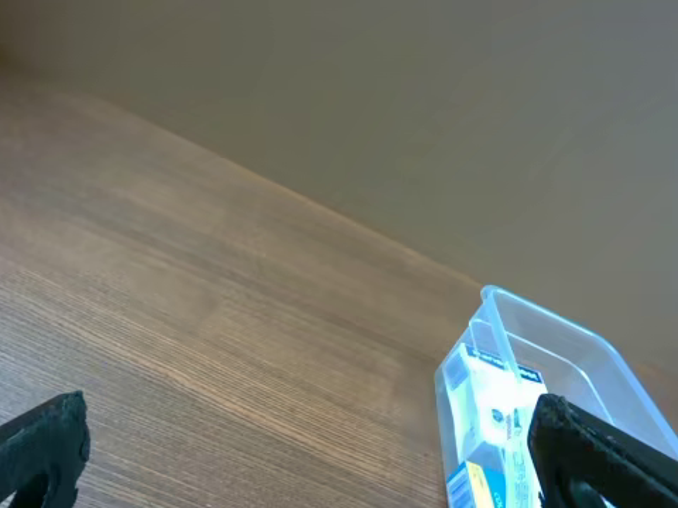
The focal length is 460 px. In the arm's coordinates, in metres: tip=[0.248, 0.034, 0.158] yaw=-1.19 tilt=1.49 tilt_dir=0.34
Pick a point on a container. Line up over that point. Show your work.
Container: at (488, 369)
Spot straight below the gripper: below the picture
Gap right in the picture ≈ 0.190 m
Gap up in the picture ≈ 0.181 m
Picture right, in the arm's axes = (cos(yaw), sin(yaw)) = (cos(-1.19), sin(-1.19)) = (0.372, -0.928)
Picture up, in the arm's axes = (-sin(yaw), cos(yaw)) = (0.928, 0.372)
Move = gap right × picture right + gap up × picture up = 0.190 × (0.372, -0.928) + 0.181 × (0.928, 0.372) = (0.239, -0.109) m
Goal = tip + move = (0.248, 0.034) + (0.239, -0.109) = (0.487, -0.075) m
Distance to move = √(0.239² + (-0.109)²) = 0.263 m
Lined up already (within 0.02 m)? 0.263 ≥ 0.02, so no
